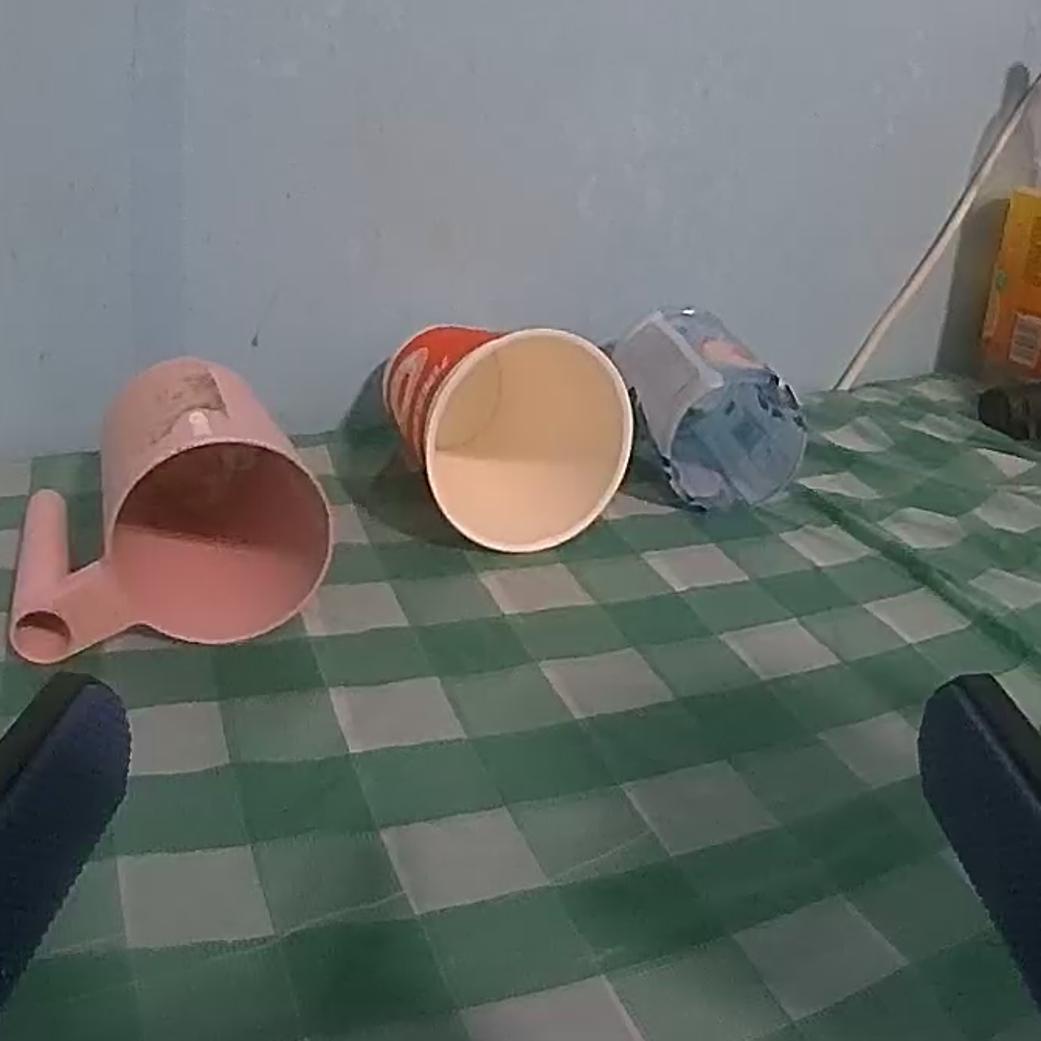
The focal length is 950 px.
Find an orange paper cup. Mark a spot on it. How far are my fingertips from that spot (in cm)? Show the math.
Where the fingertips would meet: at (515, 639), depth ~ 13.1 cm
Orange paper cup: at (520, 428), depth ~ 39.2 cm
Ahead = object depth - fingertip depth = 39.2 - 13.1 = 26.1 cm
Right of the fingertips ~ 0.2 cm
Down from the fingertips ~ -1.9 cm
Total distance = sqrt(ahead**2 + right**2 + down**2) = sqrt(26.1**2 + 0.2**2 + (-1.9)**2) = 26.2 cm
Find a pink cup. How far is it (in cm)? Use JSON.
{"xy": [217, 534], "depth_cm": 34.1}
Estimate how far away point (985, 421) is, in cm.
54.5
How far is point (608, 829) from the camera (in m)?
0.236
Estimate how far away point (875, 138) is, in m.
0.552
